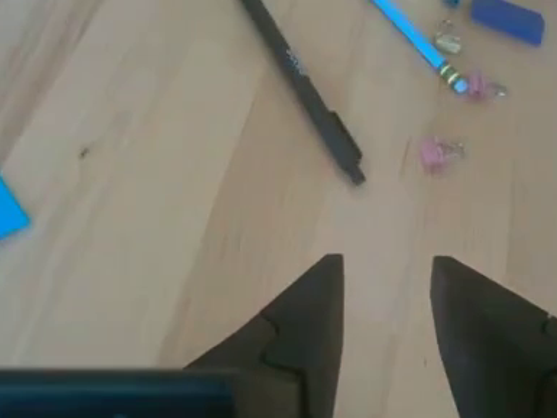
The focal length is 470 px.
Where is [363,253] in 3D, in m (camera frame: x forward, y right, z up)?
(0.213, 0.039, -0.021)

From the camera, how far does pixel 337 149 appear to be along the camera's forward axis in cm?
22.8

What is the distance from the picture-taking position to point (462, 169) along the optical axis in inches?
9.19

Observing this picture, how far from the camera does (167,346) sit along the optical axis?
19.5cm

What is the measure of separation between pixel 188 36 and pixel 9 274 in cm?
14.5

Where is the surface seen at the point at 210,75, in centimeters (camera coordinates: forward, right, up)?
(25.1, -3.4, 6.9)

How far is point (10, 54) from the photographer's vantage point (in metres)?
0.251

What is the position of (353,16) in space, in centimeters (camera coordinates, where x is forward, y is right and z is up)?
(27.4, 4.5, 11.4)

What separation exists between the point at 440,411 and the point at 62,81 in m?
0.232

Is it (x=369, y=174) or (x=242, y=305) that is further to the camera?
(x=369, y=174)

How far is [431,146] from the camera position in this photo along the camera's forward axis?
238 mm

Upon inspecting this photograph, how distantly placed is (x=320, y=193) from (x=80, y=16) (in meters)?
0.160

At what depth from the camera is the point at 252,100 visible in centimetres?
24.6

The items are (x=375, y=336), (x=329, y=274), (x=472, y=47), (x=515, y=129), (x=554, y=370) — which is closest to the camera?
(x=554, y=370)

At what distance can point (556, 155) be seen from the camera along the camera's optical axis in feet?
0.786

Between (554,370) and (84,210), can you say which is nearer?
(554,370)

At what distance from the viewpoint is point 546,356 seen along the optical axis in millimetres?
59

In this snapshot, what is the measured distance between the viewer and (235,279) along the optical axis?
0.207 m

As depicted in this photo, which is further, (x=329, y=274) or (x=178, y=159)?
(x=178, y=159)

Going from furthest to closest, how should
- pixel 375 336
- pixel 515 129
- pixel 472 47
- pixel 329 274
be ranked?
pixel 472 47, pixel 515 129, pixel 375 336, pixel 329 274

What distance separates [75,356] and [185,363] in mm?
41

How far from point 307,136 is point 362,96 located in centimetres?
4.1
